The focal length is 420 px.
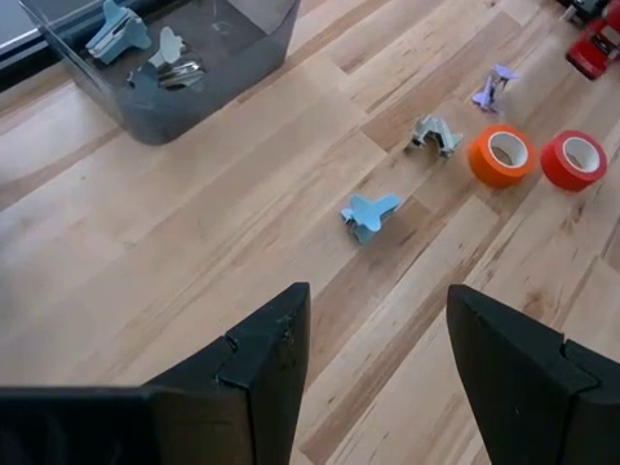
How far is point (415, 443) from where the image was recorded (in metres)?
0.315

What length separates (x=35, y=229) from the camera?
34.0cm

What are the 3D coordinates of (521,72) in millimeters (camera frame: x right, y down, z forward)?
(256, -193, 487)

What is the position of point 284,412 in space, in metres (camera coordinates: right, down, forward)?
(-0.005, 0.034, 0.079)

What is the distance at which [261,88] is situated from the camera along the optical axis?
42.1cm

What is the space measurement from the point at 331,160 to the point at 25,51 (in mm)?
287

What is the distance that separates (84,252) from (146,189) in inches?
2.74

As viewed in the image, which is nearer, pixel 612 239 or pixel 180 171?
pixel 180 171

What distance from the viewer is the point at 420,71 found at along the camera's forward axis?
46.2 centimetres

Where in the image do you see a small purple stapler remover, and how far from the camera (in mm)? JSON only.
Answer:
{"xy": [494, 88], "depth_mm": 465}

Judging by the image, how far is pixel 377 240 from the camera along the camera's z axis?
0.376 meters

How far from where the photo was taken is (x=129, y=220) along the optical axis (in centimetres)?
35.2

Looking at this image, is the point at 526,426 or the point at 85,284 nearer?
the point at 526,426

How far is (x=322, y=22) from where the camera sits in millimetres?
468

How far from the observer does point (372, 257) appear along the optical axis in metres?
0.369

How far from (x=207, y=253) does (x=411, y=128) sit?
0.790 ft

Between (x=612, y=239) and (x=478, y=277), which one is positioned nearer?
(x=478, y=277)

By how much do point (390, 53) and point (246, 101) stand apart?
0.582 feet
